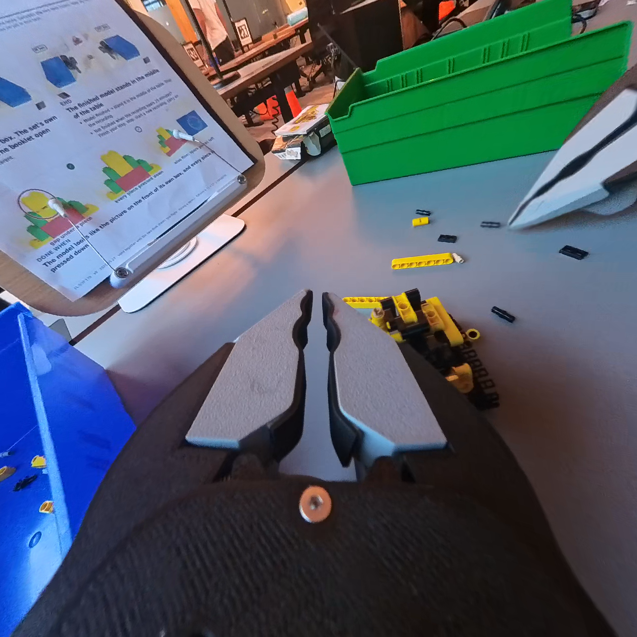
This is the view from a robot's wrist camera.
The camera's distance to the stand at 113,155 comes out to 0.300 m.
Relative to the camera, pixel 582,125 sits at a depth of 0.204 m.
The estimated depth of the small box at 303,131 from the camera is 0.503 m.
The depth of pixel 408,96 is 0.301 m.
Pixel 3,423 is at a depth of 0.266 m.
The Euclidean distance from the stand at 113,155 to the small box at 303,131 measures 0.332 m.
